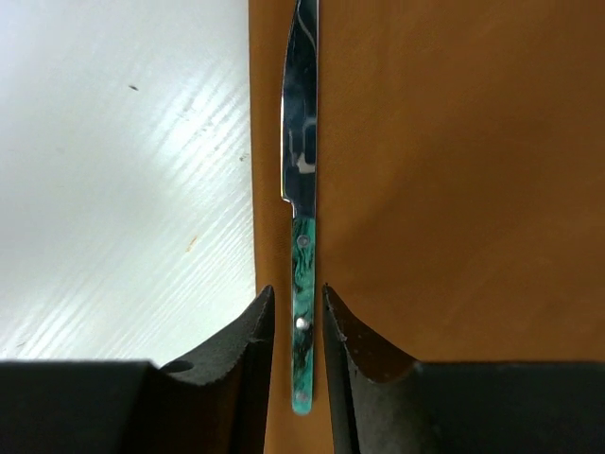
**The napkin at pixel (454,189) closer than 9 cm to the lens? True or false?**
false

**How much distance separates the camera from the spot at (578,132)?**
approx. 17.9 cm

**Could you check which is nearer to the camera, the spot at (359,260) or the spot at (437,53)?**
the spot at (437,53)

